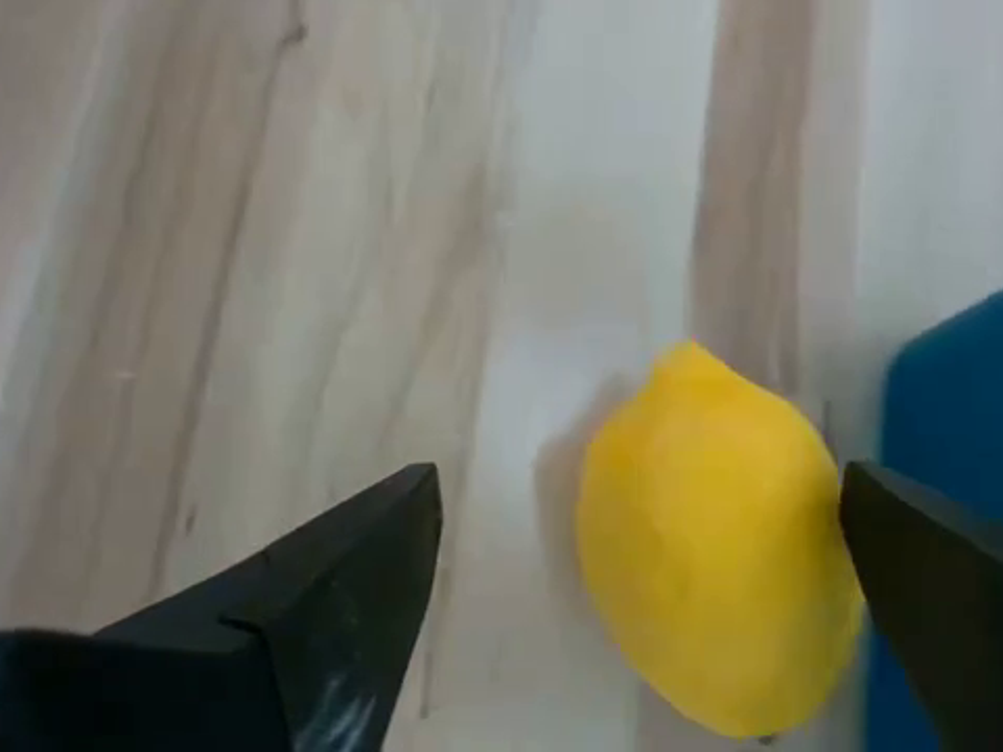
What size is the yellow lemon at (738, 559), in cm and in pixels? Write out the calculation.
Physical size ≈ 5.9 cm
Endpoints: (597, 435), (850, 659)
Apparent size = √((850 − 597)² + (659 − 435)²) = 338 px
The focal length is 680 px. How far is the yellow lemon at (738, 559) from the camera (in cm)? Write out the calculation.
Depth = focal length × physical size / apparent size = 680 × 5.9 / 338 = 11.9 cm
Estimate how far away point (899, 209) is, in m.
0.177
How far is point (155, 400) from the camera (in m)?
0.131
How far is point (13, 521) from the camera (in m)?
0.123
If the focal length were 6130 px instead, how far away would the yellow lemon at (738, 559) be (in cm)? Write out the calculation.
Depth = focal length × physical size / apparent size = 6130 × 5.9 / 338 = 107.0 cm
